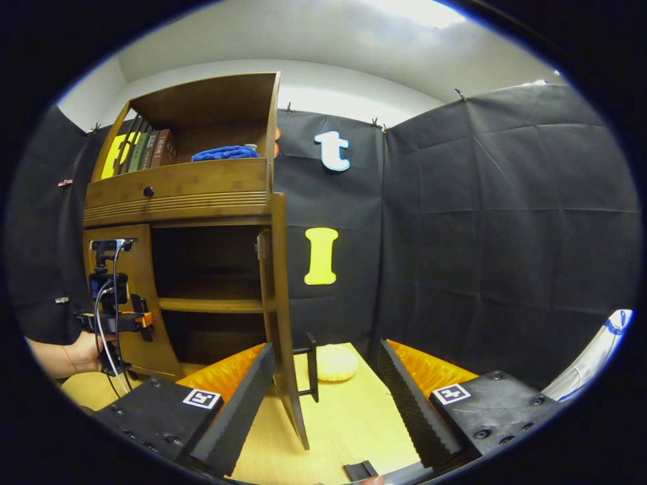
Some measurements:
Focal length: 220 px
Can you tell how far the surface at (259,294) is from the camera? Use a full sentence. From the viewpoint of this photo, the surface at (259,294) is 58.4 cm away.
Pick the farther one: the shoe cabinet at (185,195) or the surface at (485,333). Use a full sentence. As for the shoe cabinet at (185,195) and the surface at (485,333), the farther away is the surface at (485,333).
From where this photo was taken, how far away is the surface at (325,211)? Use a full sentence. The range from the camera to the surface at (325,211) is 103.9 cm.
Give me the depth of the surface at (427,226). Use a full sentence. From the viewpoint of this photo, the surface at (427,226) is 88.6 cm away.
